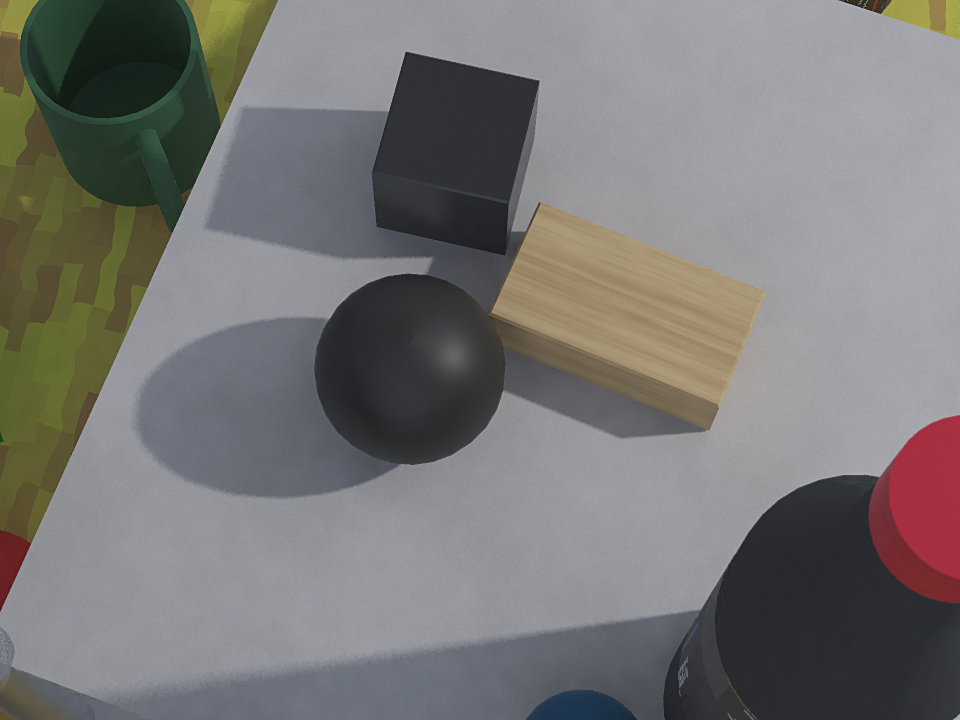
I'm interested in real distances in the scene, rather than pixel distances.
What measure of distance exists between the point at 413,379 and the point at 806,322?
0.14 meters

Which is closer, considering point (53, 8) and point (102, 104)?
point (53, 8)

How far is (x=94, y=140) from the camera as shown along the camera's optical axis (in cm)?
82.7

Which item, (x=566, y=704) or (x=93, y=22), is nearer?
(x=566, y=704)

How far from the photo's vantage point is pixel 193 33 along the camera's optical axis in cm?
82.6

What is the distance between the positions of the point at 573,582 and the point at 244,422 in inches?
4.30

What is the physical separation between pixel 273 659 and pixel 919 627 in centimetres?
23.9

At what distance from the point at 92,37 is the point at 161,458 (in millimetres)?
364

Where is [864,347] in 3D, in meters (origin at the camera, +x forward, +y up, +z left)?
(0.587, 0.004, -0.117)

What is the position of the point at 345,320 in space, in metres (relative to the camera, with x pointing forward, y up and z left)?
(0.537, 0.011, 0.038)

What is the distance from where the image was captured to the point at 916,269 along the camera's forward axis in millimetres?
596

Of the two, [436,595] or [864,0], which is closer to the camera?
[436,595]

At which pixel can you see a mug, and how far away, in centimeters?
(121,80), 91.0 centimeters

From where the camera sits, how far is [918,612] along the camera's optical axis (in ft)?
1.17

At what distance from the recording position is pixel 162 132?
83.4cm

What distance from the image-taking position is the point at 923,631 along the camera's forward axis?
0.37 m

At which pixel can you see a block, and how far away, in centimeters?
(624, 315), 56.4 centimeters

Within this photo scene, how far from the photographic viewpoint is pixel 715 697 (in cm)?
46.1

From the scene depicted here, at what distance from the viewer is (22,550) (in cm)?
79.2
